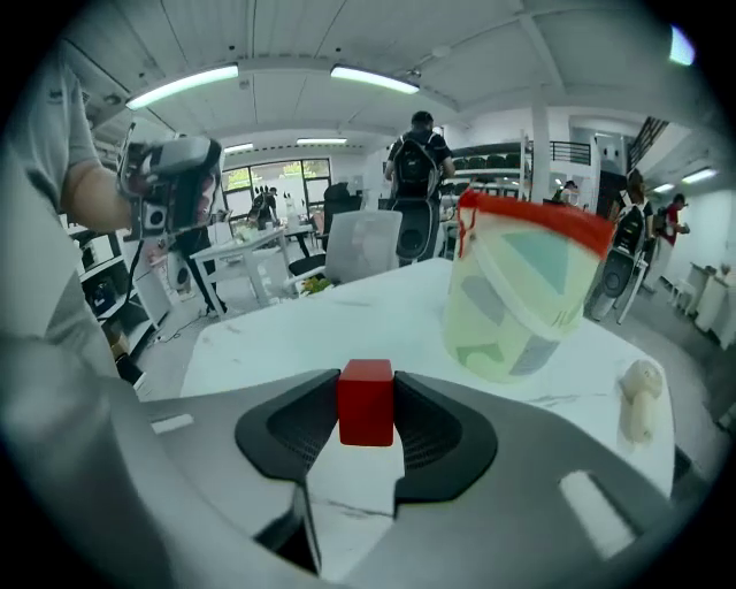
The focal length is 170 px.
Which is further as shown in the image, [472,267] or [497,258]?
[472,267]

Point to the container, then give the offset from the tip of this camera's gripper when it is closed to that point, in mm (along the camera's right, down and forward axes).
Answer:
(523, 295), offset (146, -45, 18)

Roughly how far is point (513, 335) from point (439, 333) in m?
0.13

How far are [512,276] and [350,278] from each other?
35.18 inches

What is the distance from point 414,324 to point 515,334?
0.17 metres

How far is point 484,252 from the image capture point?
14.4cm

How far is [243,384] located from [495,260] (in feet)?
1.09

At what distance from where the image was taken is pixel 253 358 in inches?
9.11

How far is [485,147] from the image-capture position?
192.3 cm

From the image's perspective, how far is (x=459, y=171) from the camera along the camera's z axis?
7.937 ft

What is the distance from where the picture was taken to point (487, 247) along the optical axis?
0.459 ft

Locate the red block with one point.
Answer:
(365,403)

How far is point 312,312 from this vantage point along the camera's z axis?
13.25 inches

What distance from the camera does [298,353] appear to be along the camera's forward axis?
0.24 metres

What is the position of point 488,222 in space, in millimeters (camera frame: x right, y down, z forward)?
(105, -56, 130)

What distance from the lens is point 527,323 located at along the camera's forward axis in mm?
129

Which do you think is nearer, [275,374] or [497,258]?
[497,258]

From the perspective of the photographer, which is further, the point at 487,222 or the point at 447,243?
the point at 447,243

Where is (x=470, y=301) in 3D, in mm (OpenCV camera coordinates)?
(115, 17, 178)
